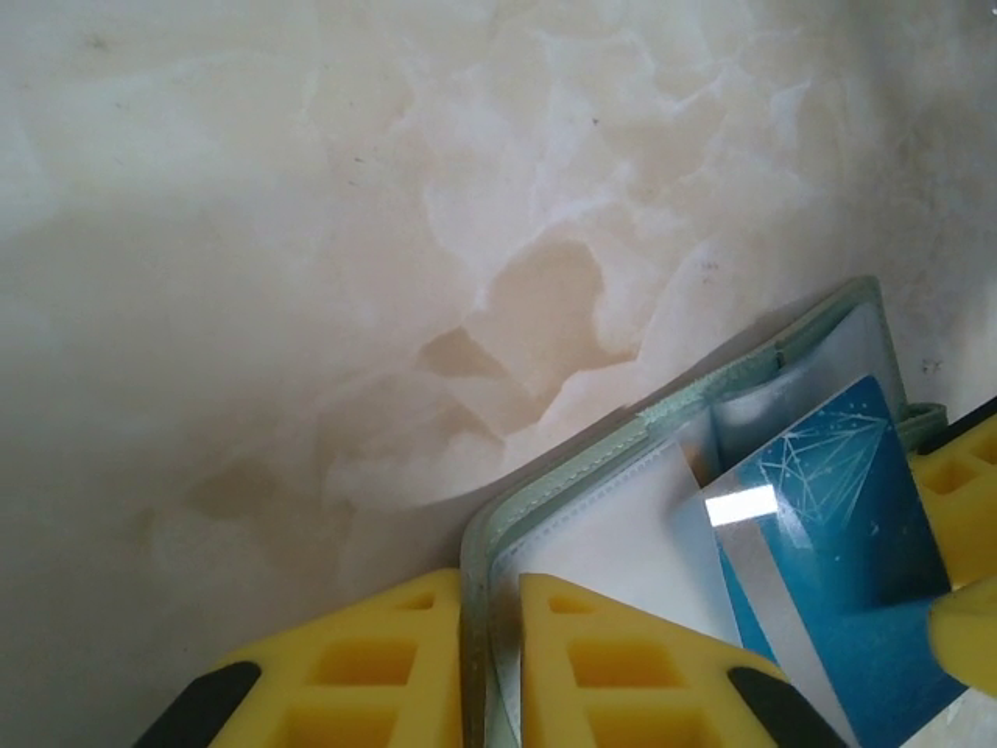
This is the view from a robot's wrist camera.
(1) How far do the fingertips need to slide left or right to match up with the blue credit card? Use a full sentence.
Solution: To be in line with the blue credit card, the fingertips should slide 0.069 meters to the right.
